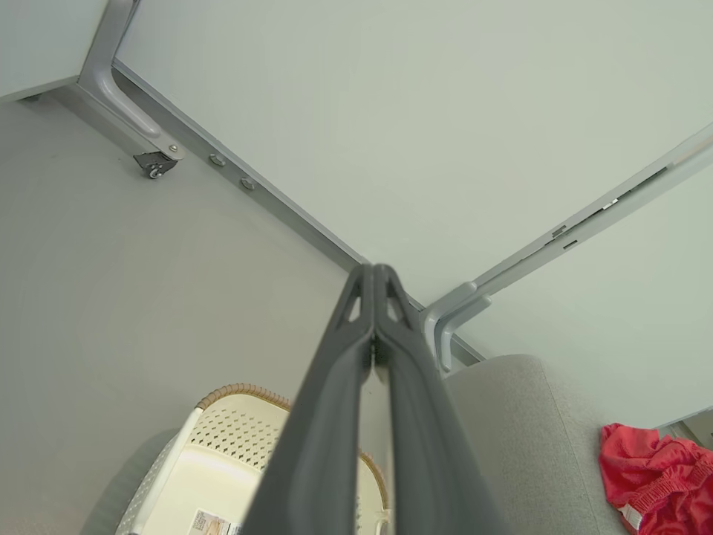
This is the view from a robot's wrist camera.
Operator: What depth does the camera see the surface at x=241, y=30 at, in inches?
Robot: Roughly 25.4 in
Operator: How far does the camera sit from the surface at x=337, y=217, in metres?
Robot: Roughly 0.872 m
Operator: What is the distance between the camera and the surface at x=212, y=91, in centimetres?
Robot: Roughly 71.8 cm
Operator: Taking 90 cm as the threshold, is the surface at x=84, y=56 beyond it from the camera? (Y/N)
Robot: N
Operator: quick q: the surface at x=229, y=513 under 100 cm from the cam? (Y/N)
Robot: Y
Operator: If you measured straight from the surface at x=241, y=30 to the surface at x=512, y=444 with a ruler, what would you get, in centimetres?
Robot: Roughly 86.3 cm
